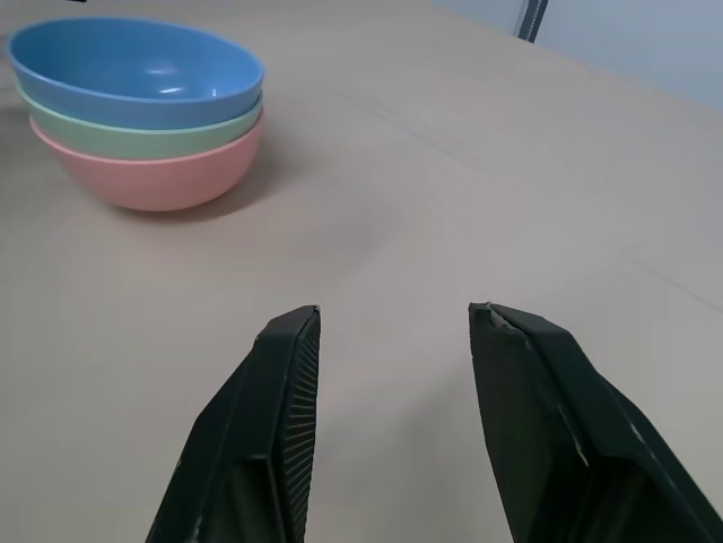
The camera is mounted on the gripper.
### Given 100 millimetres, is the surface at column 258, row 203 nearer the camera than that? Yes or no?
No

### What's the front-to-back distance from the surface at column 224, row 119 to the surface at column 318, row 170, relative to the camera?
Approx. 102 millimetres

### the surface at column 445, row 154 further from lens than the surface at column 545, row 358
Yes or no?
Yes

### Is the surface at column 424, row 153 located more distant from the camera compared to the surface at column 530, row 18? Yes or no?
No

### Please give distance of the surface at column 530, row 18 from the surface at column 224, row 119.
Approx. 826 millimetres

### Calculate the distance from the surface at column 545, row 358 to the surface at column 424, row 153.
Approx. 329 millimetres

